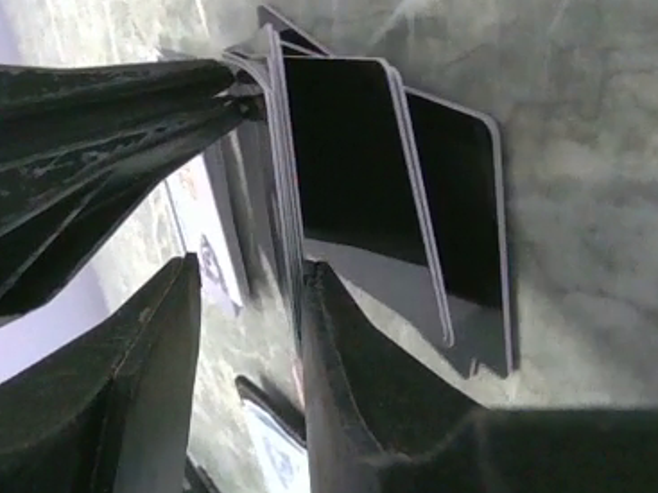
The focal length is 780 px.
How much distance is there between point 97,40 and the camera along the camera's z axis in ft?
1.19

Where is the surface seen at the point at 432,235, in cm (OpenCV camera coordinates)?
(2.0, -0.2, 15.2)

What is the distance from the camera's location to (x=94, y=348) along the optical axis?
0.320 ft

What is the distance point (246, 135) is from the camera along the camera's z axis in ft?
0.73

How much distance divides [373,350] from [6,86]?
0.358 ft

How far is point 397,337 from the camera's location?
0.19 meters

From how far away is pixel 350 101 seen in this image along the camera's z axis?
0.15 m

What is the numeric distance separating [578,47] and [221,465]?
17.30 inches

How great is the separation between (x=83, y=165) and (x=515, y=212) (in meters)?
0.09

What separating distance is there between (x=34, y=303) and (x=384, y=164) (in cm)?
10.3

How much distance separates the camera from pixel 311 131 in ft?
0.56

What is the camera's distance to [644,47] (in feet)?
0.32

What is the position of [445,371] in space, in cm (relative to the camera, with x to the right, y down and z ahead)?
(2.5, 2.7, 17.5)

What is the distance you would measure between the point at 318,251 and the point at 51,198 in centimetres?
6.6

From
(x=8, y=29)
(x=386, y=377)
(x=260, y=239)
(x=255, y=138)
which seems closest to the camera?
(x=386, y=377)

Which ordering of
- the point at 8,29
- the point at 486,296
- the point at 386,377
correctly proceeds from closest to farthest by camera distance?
the point at 386,377, the point at 486,296, the point at 8,29

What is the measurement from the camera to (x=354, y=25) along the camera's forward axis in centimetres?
15.4

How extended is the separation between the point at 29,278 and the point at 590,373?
0.13m

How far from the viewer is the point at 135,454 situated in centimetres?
8.6

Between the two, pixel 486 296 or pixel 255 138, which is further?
pixel 255 138

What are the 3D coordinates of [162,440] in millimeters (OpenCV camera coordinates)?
(-22, 26, 105)

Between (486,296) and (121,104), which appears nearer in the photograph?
(486,296)

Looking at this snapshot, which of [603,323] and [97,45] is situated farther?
[97,45]
